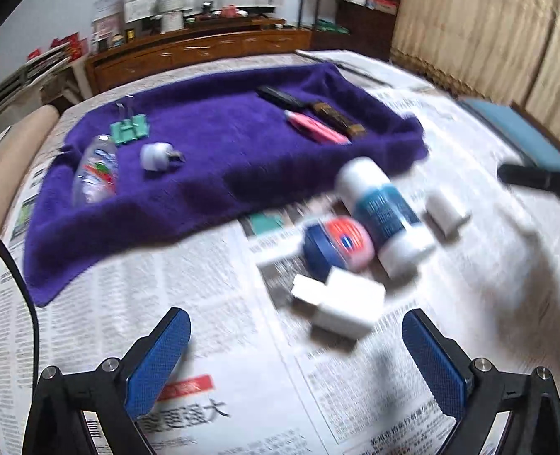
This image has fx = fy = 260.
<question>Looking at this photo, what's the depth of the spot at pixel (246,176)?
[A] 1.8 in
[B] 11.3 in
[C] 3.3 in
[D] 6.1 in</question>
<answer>[D]</answer>
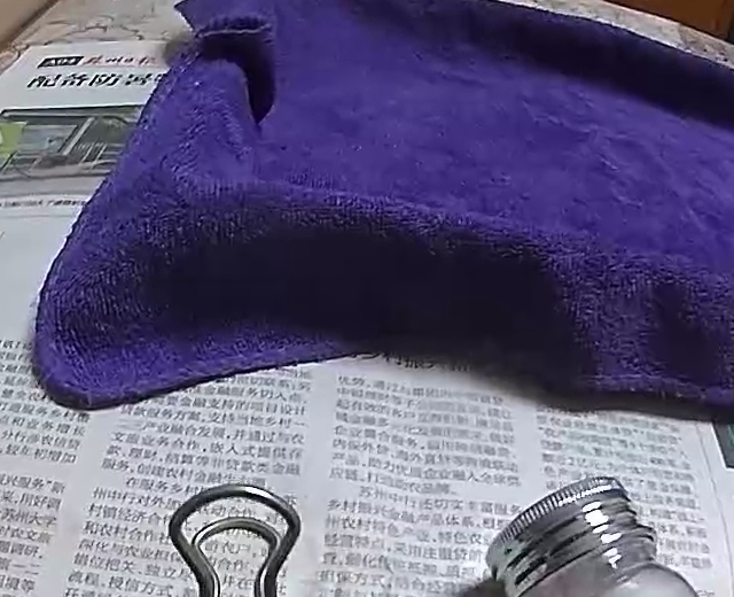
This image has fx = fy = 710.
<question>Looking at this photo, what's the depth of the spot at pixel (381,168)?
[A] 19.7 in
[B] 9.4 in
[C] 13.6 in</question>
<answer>[B]</answer>
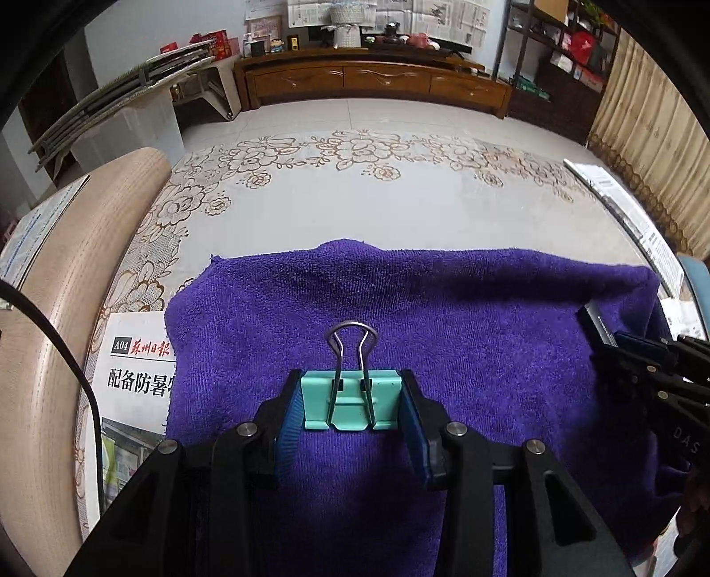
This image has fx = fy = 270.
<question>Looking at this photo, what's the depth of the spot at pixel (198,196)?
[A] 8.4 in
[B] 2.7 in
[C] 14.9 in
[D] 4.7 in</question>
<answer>[A]</answer>
